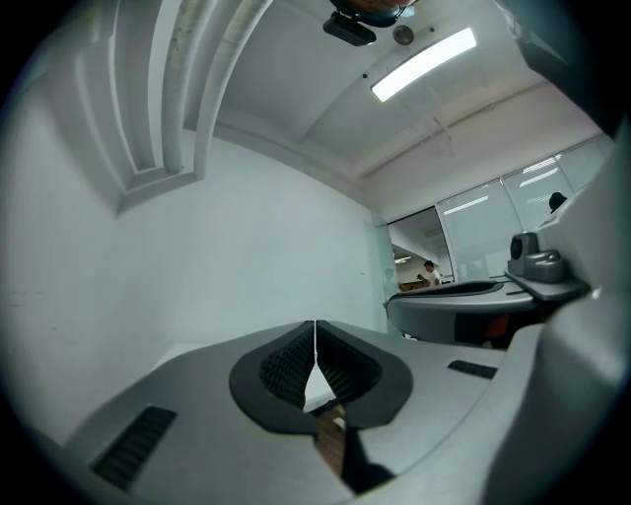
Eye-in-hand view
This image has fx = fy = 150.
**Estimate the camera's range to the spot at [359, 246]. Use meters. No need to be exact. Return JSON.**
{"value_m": 1.73}

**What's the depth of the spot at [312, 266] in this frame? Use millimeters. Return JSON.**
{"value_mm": 1240}

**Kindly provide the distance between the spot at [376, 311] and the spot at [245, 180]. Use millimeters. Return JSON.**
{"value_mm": 1927}

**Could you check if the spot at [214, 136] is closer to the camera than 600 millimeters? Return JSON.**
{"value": false}

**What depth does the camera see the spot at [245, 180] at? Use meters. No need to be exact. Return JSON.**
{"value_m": 1.02}

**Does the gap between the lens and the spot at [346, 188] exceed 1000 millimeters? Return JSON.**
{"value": true}

